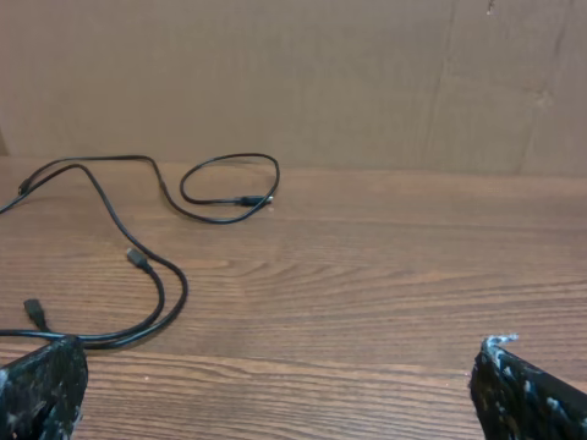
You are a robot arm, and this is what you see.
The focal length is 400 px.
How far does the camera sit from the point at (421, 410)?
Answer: About 27 cm.
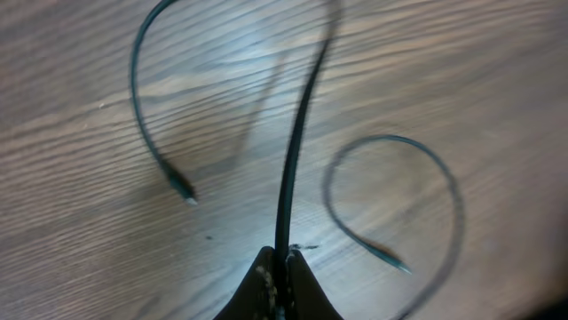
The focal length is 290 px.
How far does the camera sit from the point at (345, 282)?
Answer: About 28 cm.
